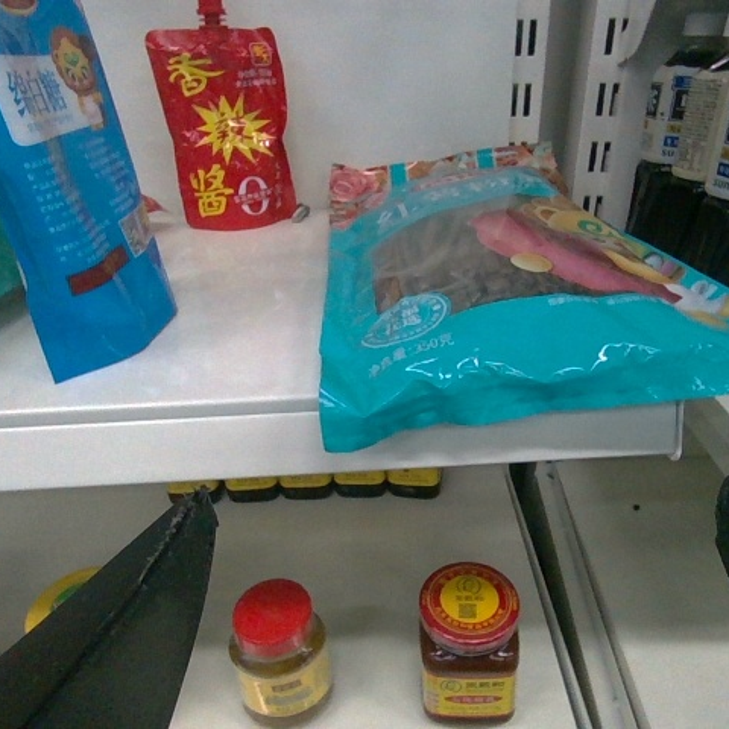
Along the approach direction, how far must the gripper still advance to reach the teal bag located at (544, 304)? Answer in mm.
168 mm

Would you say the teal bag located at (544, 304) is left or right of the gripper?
Right

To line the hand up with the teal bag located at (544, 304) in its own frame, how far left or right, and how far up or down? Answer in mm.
Right 52 mm, down 35 mm

